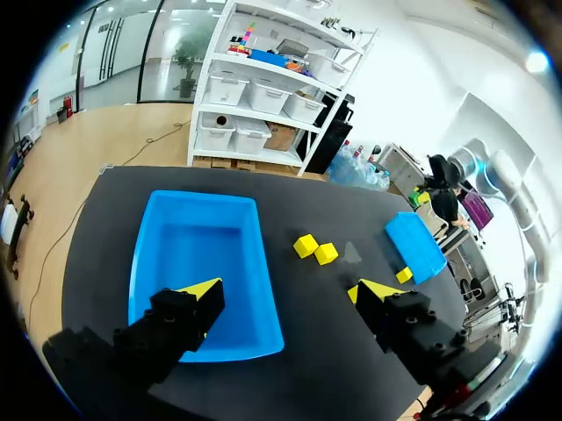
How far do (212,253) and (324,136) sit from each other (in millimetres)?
1680

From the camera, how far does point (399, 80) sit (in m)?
1.66

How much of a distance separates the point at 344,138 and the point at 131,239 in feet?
6.30

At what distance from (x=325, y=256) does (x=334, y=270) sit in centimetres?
4.1

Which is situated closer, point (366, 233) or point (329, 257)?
point (329, 257)

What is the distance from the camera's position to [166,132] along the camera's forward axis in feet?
5.01

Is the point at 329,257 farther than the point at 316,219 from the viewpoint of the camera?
No

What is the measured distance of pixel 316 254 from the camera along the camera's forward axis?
35.4 cm

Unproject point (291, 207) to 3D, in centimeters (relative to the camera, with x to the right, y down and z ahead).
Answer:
(0.6, -1.6, 42.6)

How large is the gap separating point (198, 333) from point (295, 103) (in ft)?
5.12

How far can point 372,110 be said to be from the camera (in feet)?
6.54

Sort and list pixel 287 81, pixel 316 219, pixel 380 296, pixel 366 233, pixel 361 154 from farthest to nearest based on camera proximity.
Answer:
pixel 361 154 → pixel 287 81 → pixel 366 233 → pixel 316 219 → pixel 380 296

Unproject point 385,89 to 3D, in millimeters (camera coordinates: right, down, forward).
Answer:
(1258, -1641, 1759)

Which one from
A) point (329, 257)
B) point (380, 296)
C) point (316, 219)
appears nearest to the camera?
point (380, 296)

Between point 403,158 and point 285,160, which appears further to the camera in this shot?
point 403,158

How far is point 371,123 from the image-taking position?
6.991 feet

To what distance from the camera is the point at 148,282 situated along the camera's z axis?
18.4 centimetres

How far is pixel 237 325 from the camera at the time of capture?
0.22m

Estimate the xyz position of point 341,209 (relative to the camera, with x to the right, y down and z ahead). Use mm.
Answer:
(145, -15, 507)

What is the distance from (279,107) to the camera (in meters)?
1.28

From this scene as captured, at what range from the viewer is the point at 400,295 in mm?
70

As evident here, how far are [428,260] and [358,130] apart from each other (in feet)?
7.09

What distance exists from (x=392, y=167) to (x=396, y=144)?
47.1cm
